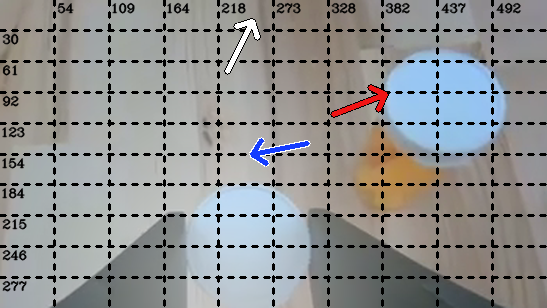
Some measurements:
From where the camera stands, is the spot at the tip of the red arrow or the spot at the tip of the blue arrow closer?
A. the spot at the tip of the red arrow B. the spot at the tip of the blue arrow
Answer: A
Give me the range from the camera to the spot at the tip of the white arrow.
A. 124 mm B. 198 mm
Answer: B
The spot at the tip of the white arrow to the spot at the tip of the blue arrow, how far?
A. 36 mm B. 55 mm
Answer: B
